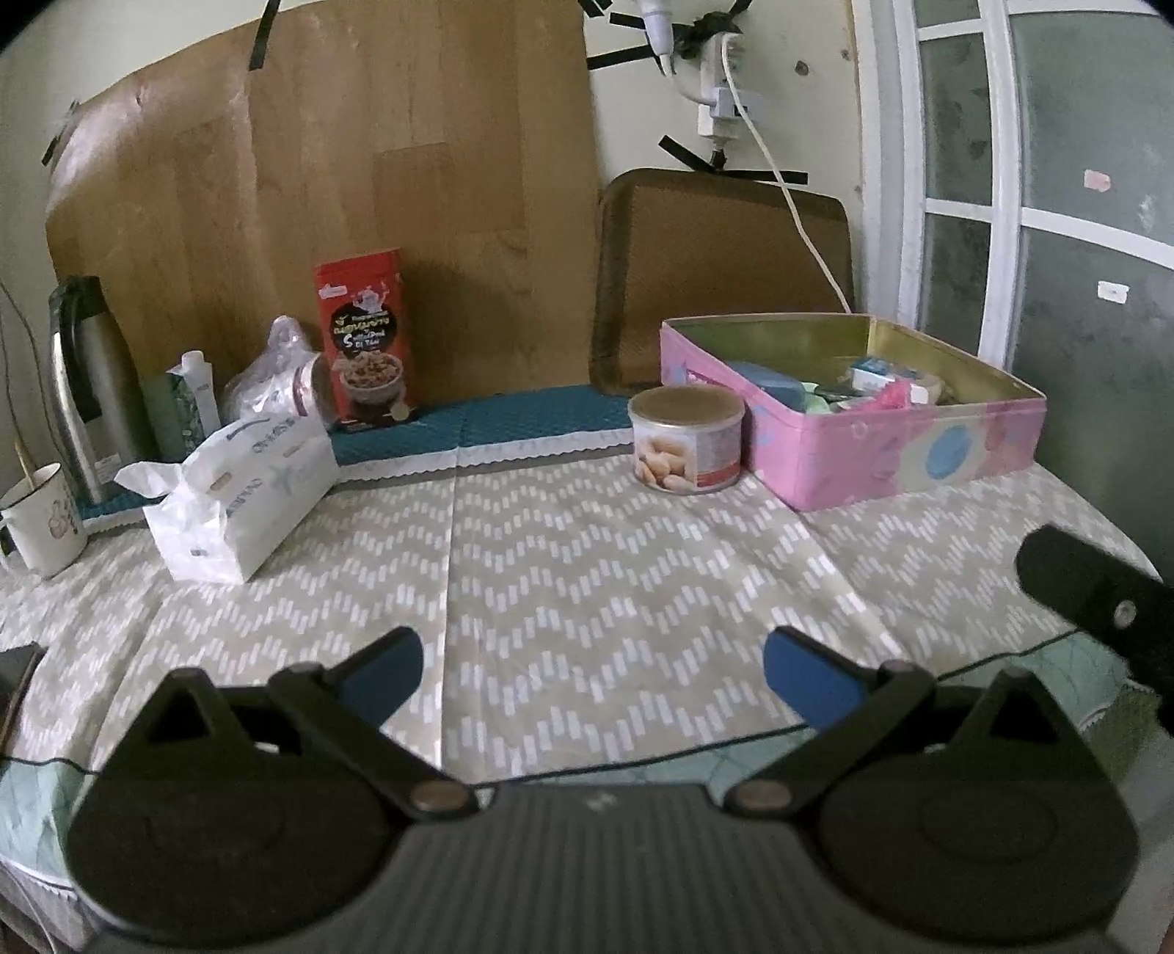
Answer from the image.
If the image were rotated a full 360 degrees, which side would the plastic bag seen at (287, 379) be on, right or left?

Left

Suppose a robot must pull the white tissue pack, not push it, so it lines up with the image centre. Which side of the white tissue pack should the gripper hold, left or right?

Right

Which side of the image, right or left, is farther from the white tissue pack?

Right

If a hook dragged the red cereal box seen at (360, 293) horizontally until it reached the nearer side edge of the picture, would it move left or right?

Left

